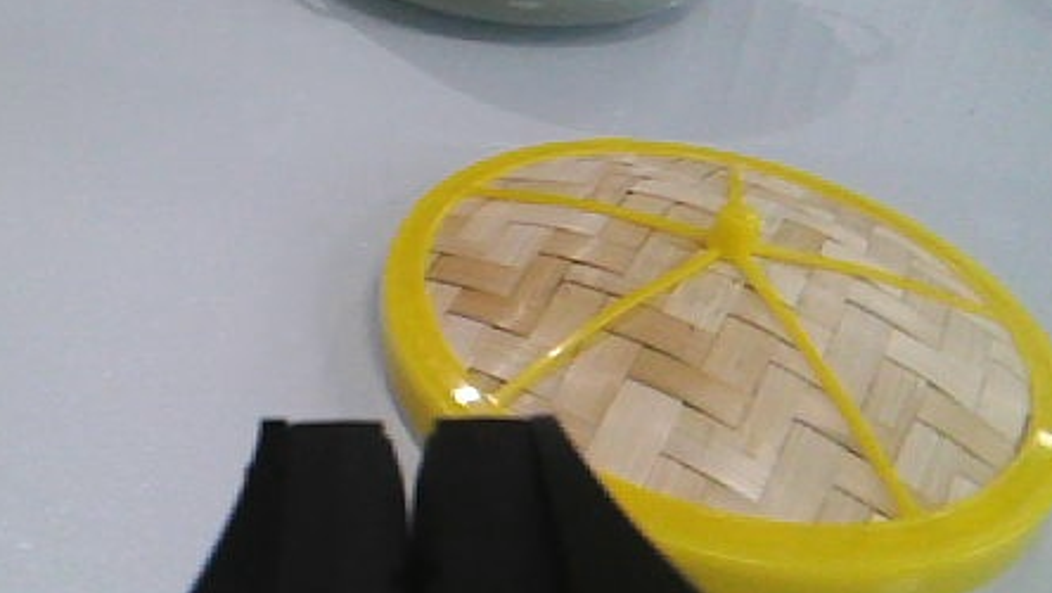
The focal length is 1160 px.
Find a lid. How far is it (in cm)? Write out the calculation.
Position in the image: (735, 361)
Opposite edges: (431, 192), (1032, 535)
Span in the image = √((1032 - 431)² + (535 - 192)²) = 692 px
Physical span ≈ 21.4 cm
Depth = focal length · physical span / span in the image = 1160 · 21.4 / 692 = 35.9 cm
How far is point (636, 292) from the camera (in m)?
0.36
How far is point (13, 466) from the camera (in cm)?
32.5
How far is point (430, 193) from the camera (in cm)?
43.3
